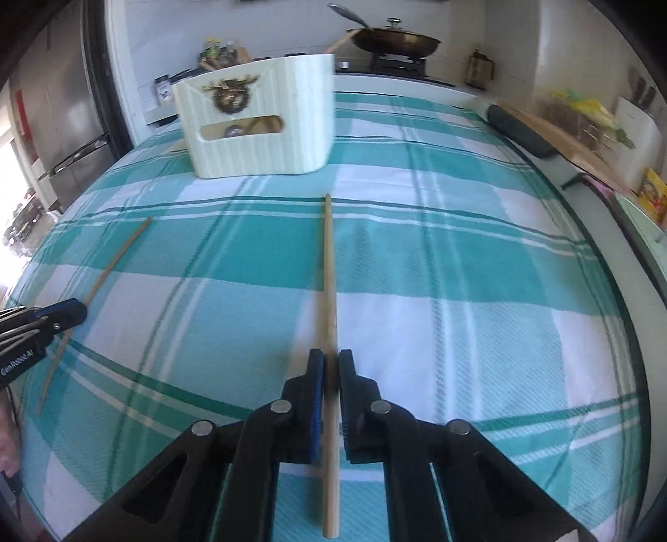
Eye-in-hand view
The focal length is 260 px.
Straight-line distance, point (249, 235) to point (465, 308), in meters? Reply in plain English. Looks like 0.162 meters.
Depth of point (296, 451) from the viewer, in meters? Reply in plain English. I'd estimate 0.062 meters.
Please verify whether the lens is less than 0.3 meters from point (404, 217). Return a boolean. true
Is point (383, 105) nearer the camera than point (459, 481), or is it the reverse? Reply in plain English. Point (459, 481), I think.
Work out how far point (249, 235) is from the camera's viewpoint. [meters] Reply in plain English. 0.188 meters, roughly.
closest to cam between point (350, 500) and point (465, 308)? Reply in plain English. The nearer one is point (350, 500).
